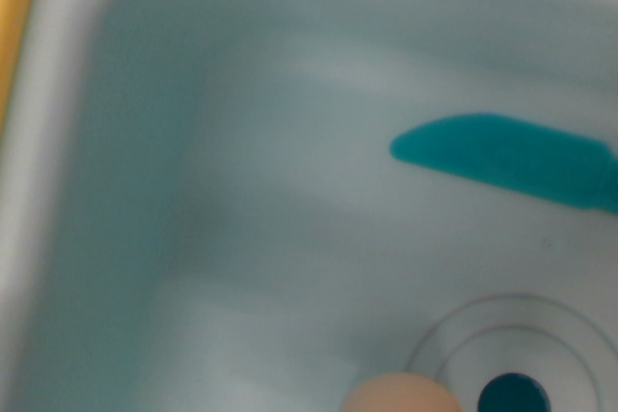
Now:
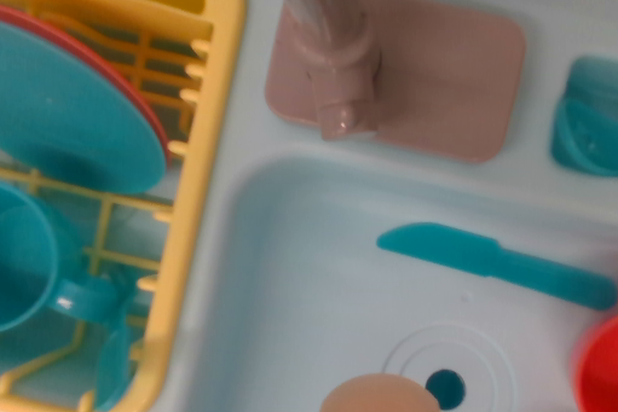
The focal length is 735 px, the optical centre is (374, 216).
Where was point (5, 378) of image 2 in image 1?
out of view
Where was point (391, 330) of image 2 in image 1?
[417, 304]
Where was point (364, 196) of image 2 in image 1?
[369, 66]
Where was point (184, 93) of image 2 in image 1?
out of view
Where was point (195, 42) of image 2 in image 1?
out of view
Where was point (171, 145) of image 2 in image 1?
out of view
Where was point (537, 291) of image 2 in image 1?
out of view
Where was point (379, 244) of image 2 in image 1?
[392, 153]
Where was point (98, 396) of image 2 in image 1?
out of view
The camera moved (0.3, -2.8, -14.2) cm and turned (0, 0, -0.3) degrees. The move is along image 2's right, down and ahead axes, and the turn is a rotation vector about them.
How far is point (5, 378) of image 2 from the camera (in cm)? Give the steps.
In image 1: out of view, so can't triangulate
Estimated depth: about 26.8 cm
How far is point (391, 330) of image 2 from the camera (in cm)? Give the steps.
In image 1: (417, 304)
Lens distortion: small
Corrected for the turn = (417, 304) rotated by (0, 0, 0.3) degrees = (417, 304)
Parallax in x = 417 - 391 = 26 px
Pixels from centre = 417 - 374 = 43 px
Depth = (focal length * move right - pixels from centre * move ahead) / parallax = (735 * 0.3 - 43 * (-14.2)) / 26 = (220.5 - (-610.6)) / 26 = 831.1 / 26 = 32.0 cm
